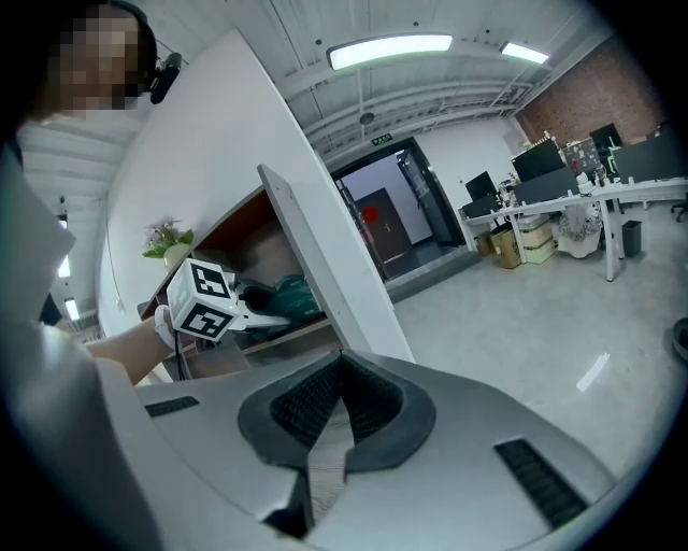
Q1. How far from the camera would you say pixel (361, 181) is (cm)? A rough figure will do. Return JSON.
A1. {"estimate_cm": 346}

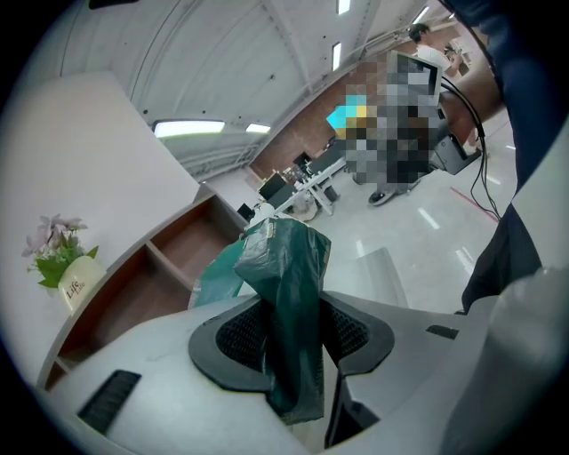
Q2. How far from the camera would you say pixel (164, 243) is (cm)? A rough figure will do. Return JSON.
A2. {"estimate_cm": 31}

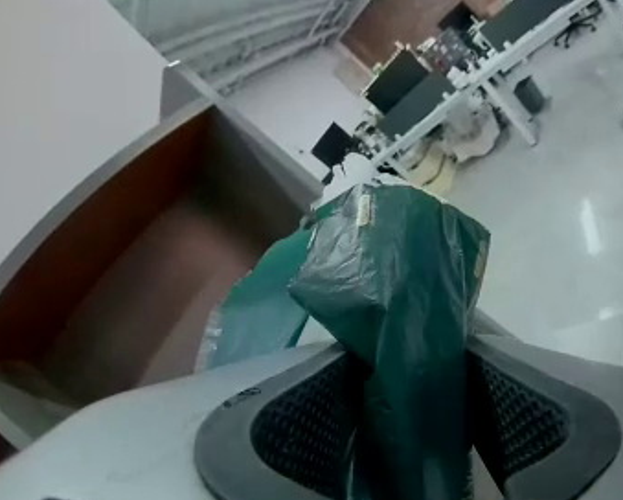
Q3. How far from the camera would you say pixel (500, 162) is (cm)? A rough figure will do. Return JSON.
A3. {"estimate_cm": 199}

